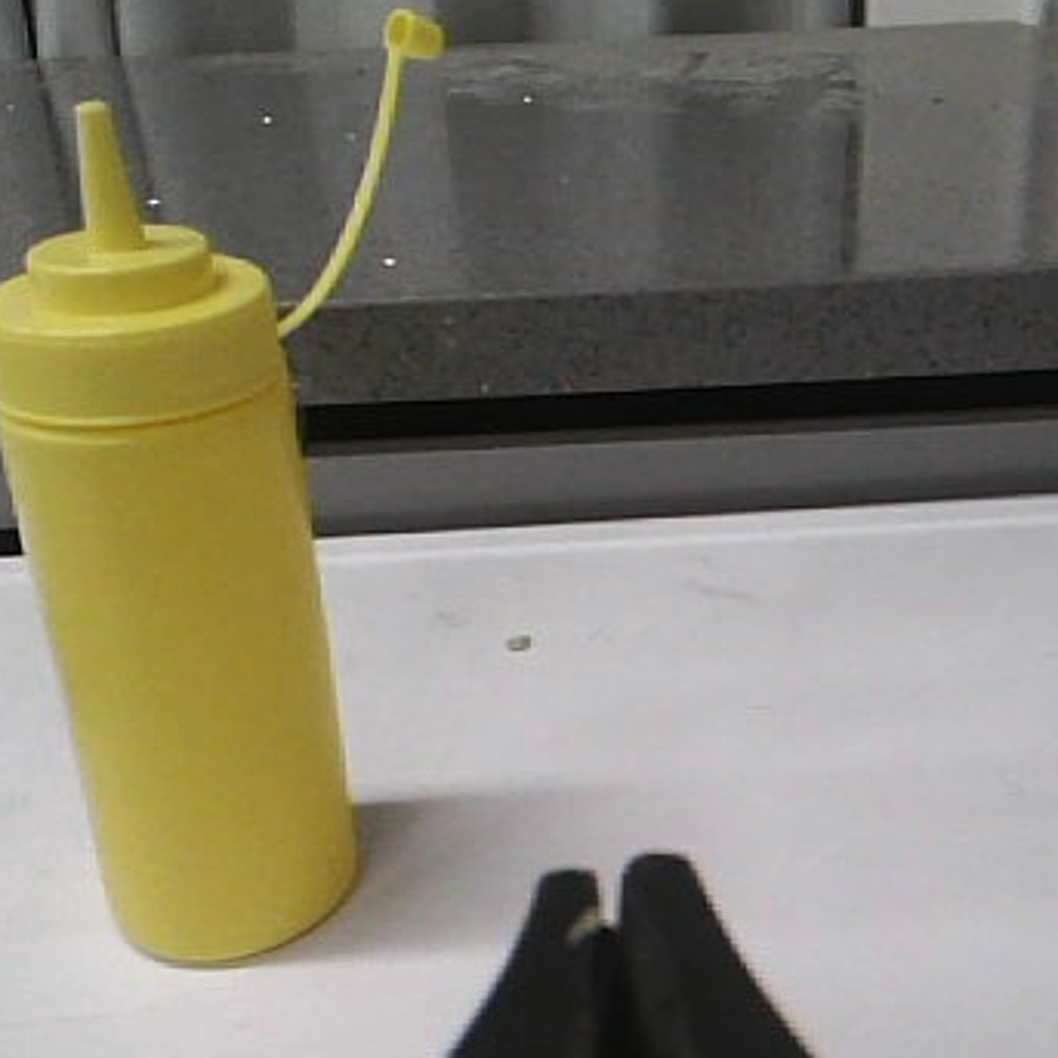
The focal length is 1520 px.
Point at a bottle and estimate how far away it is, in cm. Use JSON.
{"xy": [134, 343], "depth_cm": 30.5}
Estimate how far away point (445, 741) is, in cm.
47.0
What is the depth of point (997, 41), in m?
1.03
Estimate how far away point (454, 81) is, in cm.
95.5
